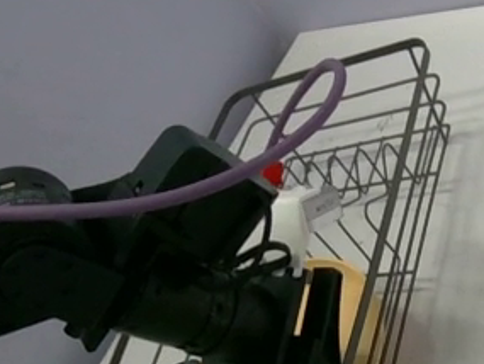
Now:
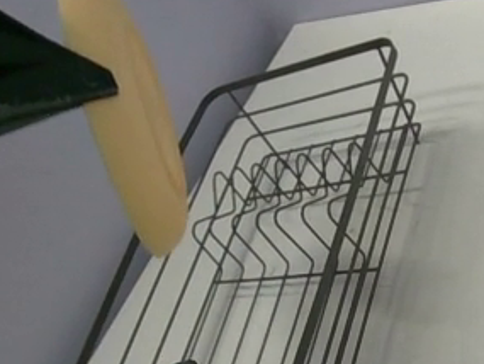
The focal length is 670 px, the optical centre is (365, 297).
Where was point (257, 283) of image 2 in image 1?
hidden
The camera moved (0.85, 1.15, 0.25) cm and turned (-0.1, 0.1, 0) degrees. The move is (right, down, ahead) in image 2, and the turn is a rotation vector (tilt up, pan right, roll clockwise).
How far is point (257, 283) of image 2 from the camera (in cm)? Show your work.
In image 1: hidden, so can't triangulate
Estimated depth: about 70.6 cm
